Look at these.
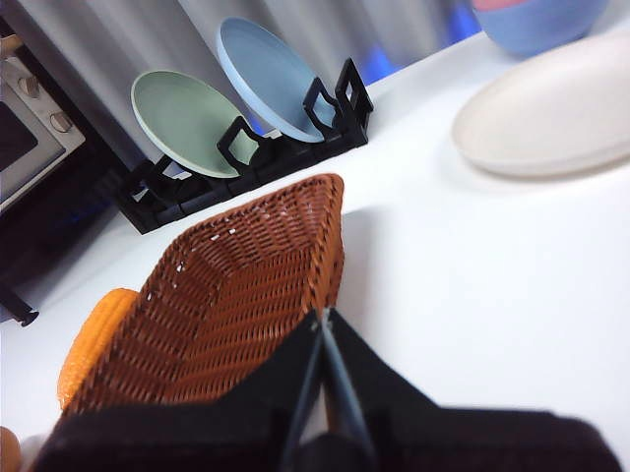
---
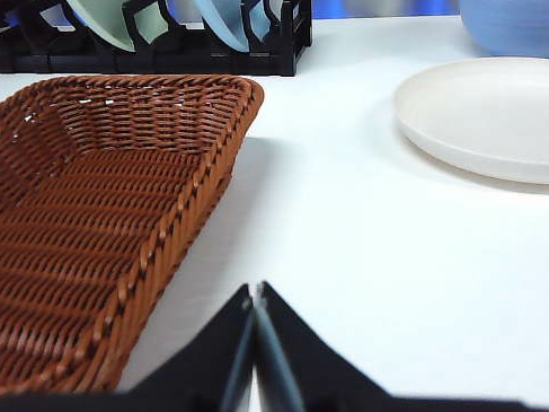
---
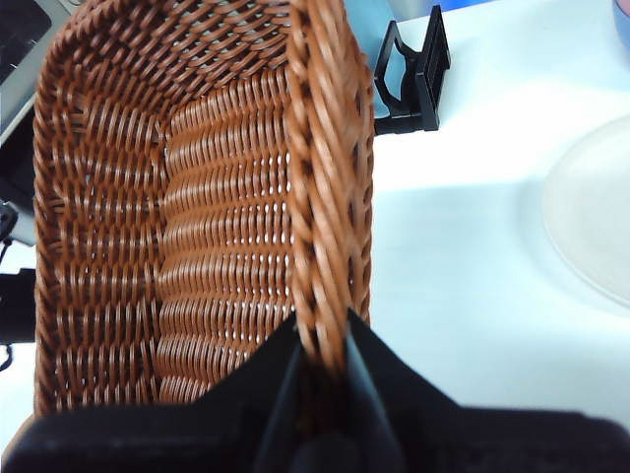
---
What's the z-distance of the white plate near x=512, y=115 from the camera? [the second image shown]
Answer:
It's roughly 0.432 m from the lens.
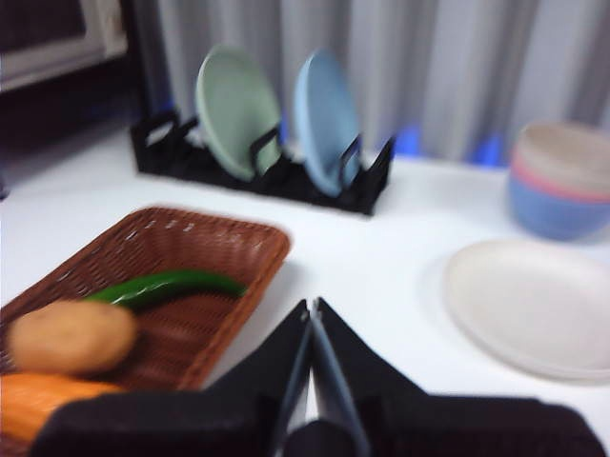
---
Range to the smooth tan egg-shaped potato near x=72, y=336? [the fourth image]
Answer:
Approximately 0.334 m.
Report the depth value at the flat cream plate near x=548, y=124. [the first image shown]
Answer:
Looks like 0.402 m.
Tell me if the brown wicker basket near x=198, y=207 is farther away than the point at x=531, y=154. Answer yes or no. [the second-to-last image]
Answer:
no
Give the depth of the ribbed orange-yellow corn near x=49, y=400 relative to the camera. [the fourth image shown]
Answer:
About 0.296 m from the camera.
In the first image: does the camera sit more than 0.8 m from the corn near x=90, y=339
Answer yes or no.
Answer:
no
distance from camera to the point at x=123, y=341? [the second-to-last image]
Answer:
0.249 m from the camera.
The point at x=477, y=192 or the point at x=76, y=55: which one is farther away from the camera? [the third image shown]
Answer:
The point at x=477, y=192, it's more distant.
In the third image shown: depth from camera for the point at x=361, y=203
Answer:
The point at x=361, y=203 sits about 0.136 m away.
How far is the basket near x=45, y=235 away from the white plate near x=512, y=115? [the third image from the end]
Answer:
They're about 0.374 m apart.
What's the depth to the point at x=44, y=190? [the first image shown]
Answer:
Close to 0.768 m.
